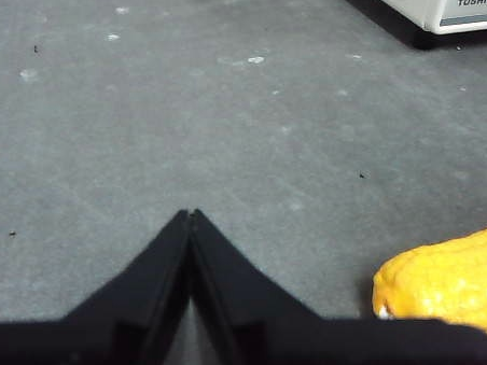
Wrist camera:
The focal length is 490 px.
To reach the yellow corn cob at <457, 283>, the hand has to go right.
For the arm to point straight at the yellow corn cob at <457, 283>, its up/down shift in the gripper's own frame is 5.9 centimetres down.
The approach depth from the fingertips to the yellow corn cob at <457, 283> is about 6.1 centimetres.
